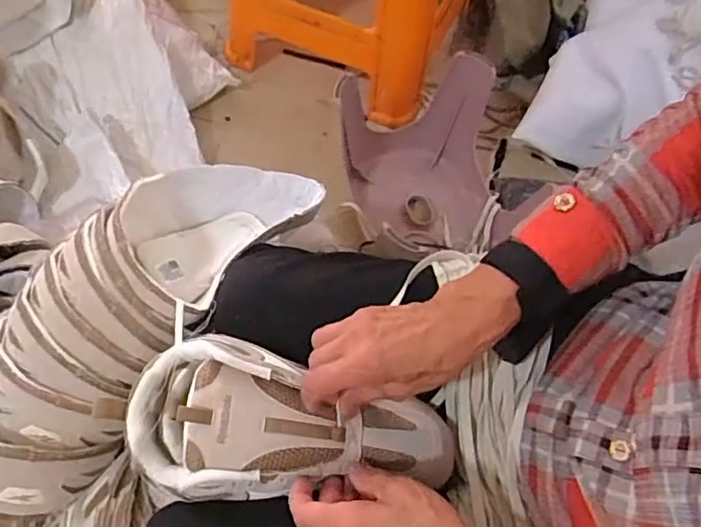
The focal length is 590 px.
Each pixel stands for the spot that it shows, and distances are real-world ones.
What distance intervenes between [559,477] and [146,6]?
3.356ft

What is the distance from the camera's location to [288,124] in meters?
1.113

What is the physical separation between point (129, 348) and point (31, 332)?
90 millimetres

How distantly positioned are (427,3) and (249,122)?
363mm

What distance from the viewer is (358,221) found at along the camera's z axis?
98.0 cm

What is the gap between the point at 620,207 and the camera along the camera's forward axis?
1.290 ft

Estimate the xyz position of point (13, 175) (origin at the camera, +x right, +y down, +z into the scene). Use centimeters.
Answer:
(-51.2, -13.4, 87.3)

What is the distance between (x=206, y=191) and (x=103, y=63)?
0.495 meters

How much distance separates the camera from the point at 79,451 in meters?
0.519

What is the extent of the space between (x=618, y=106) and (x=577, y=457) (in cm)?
80.8

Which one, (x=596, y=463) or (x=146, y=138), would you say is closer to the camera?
(x=596, y=463)

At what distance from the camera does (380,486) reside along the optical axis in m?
0.385

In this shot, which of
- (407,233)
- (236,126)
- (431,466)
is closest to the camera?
(431,466)

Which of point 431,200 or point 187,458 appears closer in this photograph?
point 187,458

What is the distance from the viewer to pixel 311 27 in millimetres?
1016

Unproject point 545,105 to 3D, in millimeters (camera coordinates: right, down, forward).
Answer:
(325, -263, 1033)

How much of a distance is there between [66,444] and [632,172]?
0.509 metres

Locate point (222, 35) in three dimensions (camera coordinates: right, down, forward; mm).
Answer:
(-261, -458, 1211)

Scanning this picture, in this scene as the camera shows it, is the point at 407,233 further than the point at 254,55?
No

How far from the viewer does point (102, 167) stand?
92.8 centimetres

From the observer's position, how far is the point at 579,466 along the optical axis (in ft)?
1.249

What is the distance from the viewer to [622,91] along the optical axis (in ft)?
3.371

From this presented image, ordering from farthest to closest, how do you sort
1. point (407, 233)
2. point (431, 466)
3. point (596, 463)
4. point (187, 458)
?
1. point (407, 233)
2. point (431, 466)
3. point (187, 458)
4. point (596, 463)
